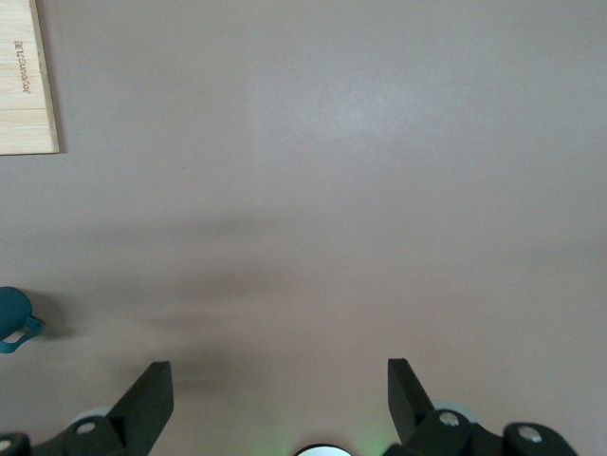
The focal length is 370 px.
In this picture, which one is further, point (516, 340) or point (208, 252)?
point (516, 340)

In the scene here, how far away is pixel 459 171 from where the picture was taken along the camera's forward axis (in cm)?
59.4

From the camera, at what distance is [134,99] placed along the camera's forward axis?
55.3 centimetres

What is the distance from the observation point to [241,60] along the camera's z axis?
1.801ft

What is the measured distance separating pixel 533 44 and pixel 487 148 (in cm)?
16.9

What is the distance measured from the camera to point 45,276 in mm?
598

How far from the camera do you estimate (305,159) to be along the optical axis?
0.580 m

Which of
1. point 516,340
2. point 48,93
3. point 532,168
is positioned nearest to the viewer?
point 48,93

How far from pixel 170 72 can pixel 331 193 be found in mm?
306

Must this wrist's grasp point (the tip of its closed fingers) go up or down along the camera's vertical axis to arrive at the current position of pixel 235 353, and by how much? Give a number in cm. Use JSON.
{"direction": "down", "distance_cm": 15.6}

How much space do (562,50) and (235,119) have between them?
518mm

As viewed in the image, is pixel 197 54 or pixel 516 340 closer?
pixel 197 54

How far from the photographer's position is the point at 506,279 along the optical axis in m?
0.632

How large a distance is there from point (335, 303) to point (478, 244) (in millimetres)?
262

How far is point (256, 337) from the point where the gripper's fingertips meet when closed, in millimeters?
491

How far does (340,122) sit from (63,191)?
449 mm

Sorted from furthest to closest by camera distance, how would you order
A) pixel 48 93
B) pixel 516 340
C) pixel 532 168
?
pixel 516 340, pixel 532 168, pixel 48 93

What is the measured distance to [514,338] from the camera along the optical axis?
2.145 ft

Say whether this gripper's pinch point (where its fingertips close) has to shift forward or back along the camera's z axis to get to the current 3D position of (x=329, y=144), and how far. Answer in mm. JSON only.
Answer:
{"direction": "forward", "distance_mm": 414}

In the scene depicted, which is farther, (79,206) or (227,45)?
(79,206)

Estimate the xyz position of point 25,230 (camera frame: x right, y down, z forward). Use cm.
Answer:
(-44.9, 0.1, 58.2)

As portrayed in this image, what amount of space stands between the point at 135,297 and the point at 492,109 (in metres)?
0.657

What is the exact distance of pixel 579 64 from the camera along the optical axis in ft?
1.867

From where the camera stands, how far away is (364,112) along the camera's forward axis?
0.571 meters

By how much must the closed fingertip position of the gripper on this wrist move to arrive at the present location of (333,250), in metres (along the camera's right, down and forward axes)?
(0.056, -0.025, 0.445)

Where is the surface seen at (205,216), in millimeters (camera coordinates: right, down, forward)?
(-161, -21, 590)

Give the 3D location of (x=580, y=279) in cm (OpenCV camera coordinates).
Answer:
(48.3, 8.8, 63.8)
